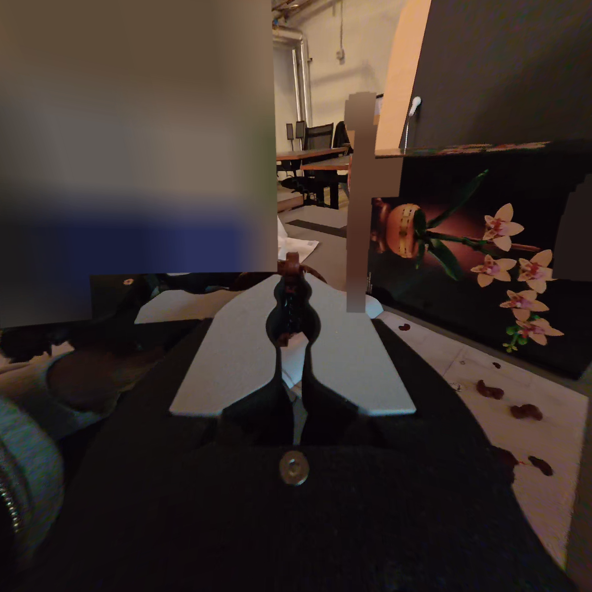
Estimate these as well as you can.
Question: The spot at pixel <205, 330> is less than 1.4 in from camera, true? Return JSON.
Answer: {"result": false}

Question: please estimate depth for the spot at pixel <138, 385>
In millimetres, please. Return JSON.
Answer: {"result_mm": 69}

